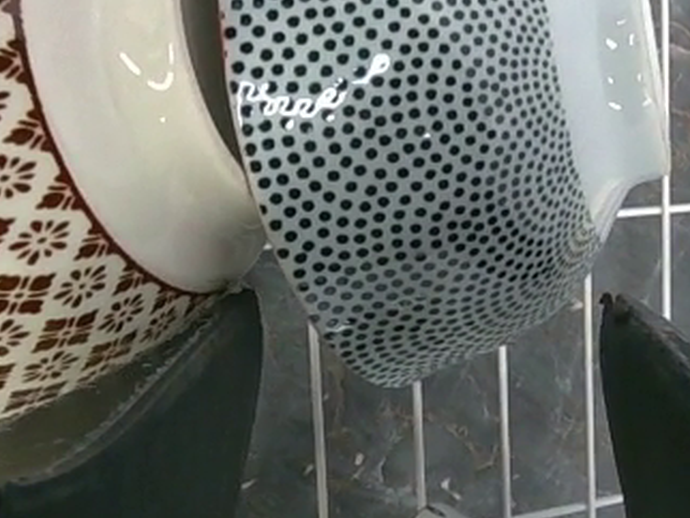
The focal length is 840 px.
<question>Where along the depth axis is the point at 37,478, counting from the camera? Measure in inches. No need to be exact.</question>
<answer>That's 3in.</answer>
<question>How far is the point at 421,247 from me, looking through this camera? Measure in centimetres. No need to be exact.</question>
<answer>The depth is 13cm.</answer>
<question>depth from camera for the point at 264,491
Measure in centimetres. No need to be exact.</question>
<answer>Maybe 26cm.</answer>
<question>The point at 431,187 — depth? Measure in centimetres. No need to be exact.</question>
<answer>Roughly 12cm from the viewpoint.</answer>
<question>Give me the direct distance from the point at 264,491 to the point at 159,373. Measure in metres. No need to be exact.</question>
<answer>roughly 0.16m</answer>
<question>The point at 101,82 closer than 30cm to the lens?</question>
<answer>yes</answer>
